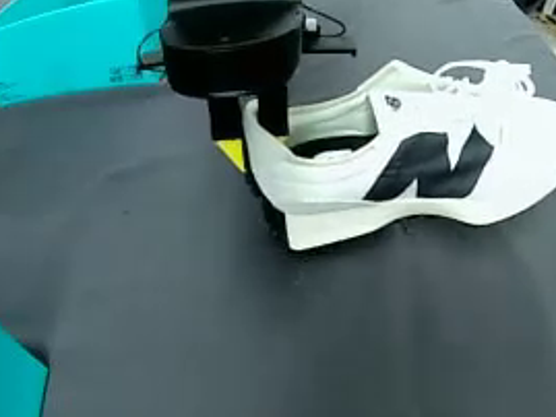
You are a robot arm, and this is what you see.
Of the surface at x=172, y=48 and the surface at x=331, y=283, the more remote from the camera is the surface at x=331, y=283.
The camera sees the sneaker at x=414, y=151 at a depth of three hundred nine millimetres.
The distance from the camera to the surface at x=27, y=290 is three hundred seventy millimetres.
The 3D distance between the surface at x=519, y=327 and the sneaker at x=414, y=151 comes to one hundred seventy-six millimetres.
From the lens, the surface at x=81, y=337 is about three hundred thirty-six millimetres away.
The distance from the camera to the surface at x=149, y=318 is three hundred forty-five millimetres.
